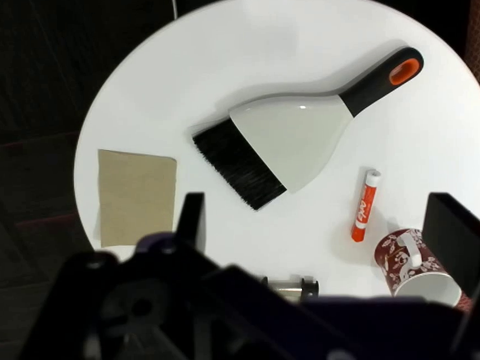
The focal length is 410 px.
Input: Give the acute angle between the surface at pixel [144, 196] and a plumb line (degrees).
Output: 89
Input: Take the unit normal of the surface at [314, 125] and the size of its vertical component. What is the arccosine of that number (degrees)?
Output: 4
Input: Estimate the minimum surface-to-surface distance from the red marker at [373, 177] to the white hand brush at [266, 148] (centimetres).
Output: 7.2
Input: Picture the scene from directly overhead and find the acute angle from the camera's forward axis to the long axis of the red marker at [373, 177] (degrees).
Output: 6
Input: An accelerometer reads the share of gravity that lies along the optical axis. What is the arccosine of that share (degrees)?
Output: 33
